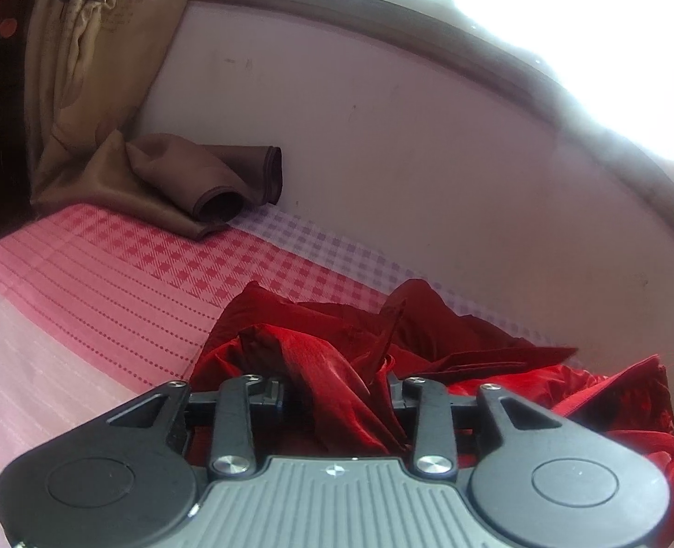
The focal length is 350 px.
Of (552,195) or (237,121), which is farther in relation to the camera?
(237,121)

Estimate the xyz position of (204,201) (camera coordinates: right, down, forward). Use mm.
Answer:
(-172, -96, 424)

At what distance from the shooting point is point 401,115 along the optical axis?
0.471 meters

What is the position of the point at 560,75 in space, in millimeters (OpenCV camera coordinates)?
(341, -306, 383)

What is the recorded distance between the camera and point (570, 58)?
15.64 inches

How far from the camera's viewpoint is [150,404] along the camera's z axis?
0.079 metres

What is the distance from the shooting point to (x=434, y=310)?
0.361 m

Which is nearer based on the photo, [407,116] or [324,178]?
[407,116]

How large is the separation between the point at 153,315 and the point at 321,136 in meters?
0.368

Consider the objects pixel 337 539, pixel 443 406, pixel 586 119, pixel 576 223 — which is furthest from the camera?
pixel 576 223

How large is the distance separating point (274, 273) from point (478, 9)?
554mm

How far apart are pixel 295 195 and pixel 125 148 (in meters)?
0.324

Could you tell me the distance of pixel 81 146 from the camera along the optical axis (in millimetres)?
475

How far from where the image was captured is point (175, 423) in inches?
2.84

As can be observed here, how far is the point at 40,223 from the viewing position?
32.8cm

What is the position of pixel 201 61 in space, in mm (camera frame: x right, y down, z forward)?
(-244, -388, 510)

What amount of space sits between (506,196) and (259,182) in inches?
15.15

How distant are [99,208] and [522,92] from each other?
2.054 feet

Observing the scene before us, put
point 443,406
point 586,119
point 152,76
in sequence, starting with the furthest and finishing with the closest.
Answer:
point 152,76, point 586,119, point 443,406

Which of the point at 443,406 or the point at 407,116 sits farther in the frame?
the point at 407,116

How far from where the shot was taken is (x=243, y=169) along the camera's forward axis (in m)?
0.529

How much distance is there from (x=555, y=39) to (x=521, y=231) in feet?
1.156

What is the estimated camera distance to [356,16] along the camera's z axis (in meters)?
0.418
